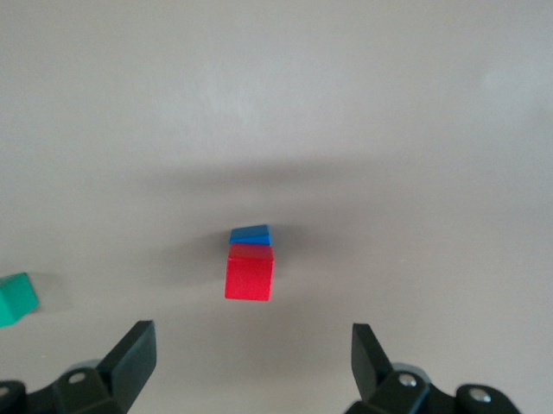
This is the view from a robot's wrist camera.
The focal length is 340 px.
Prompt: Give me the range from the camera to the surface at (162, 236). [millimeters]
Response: About 439 mm.

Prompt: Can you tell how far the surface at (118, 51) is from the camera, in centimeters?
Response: It's about 38.7 cm away.

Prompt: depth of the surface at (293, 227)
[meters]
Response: 0.450 m from the camera.

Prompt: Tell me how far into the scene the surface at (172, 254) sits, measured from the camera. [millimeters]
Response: I'd estimate 445 mm.

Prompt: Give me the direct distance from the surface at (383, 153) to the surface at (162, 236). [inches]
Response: I'd say 12.2 in.

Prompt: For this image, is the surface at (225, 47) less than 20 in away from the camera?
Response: Yep

